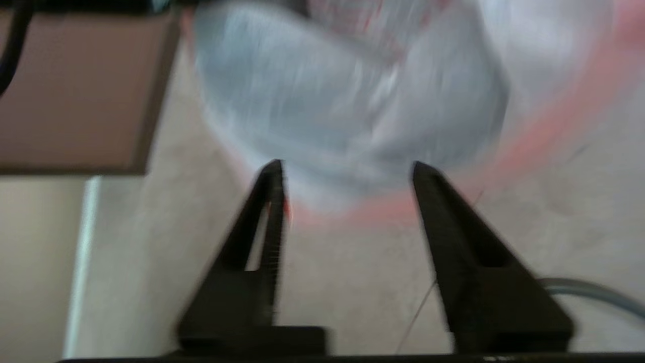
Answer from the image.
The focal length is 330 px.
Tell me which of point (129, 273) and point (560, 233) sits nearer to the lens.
point (560, 233)

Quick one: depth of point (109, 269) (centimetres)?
78.3

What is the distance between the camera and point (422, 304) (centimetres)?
43.9

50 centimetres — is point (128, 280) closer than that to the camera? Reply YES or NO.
NO

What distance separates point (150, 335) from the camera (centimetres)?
70.3

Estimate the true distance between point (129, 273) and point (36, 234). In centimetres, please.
23.2

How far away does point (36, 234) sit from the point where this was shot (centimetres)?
73.8

